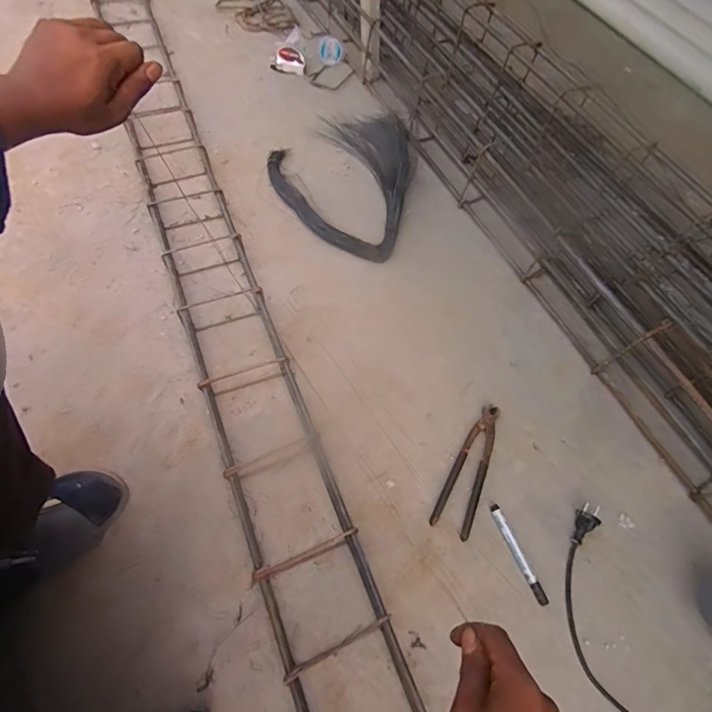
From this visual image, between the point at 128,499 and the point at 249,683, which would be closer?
the point at 249,683

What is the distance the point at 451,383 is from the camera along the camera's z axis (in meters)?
0.760

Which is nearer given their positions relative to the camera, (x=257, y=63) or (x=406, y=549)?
(x=406, y=549)

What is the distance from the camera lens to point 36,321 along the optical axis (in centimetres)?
77.9

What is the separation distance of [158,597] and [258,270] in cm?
57.3

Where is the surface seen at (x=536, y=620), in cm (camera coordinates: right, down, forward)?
(25.1, 36.8, 59.4)

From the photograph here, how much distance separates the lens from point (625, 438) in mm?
761

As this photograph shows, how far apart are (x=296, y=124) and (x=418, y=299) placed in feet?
1.920

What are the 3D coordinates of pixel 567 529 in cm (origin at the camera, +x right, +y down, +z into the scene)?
(33.1, 27.2, 66.9)

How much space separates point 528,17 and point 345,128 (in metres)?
0.958

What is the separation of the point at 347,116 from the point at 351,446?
864mm

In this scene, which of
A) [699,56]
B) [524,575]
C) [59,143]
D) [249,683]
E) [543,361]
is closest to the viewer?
[249,683]

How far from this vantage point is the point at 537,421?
754 millimetres

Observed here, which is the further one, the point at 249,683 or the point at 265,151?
the point at 265,151

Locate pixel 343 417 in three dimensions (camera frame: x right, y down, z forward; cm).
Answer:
(-2.1, 10.3, 71.8)

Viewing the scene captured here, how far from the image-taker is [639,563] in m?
0.640

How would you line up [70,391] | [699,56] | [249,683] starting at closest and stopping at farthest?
[249,683] → [70,391] → [699,56]

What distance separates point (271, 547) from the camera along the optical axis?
0.619m

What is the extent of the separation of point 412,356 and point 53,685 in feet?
2.143

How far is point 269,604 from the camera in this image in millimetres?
534

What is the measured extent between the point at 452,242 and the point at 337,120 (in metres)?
0.463

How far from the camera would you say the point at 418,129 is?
102.8 cm

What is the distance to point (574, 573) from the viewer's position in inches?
25.40
